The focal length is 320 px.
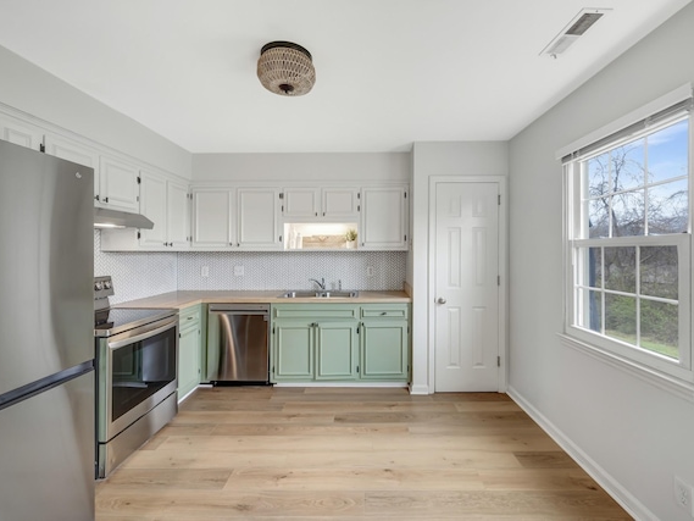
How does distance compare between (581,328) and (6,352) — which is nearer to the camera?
(6,352)

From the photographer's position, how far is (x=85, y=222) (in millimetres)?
1461

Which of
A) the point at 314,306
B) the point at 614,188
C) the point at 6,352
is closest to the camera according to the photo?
the point at 6,352

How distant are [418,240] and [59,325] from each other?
2651 millimetres

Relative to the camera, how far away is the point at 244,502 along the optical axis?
1.82 m

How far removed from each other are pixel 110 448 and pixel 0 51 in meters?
2.32

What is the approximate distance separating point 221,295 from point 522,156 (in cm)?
329

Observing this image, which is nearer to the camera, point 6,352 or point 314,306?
point 6,352

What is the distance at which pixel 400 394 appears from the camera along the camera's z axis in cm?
315

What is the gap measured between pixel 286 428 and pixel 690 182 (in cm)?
287

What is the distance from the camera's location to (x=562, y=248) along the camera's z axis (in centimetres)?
225

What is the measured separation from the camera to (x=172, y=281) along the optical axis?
379 centimetres

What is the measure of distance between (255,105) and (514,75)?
5.82ft

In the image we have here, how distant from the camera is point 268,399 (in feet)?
10.0

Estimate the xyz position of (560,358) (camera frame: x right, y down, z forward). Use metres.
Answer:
(1.56, 0.71, 2.30)

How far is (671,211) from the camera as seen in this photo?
1.51m

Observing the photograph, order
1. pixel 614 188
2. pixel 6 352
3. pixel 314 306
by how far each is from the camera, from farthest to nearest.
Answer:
pixel 314 306 → pixel 614 188 → pixel 6 352

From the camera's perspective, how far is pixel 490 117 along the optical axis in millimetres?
2587

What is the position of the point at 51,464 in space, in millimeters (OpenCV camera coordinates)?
(-1174, 812, 1308)

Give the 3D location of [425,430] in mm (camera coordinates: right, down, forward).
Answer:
(618, 1334, 2504)

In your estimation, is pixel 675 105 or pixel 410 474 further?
pixel 410 474

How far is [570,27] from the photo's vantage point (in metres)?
1.54

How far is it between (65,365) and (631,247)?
2821mm
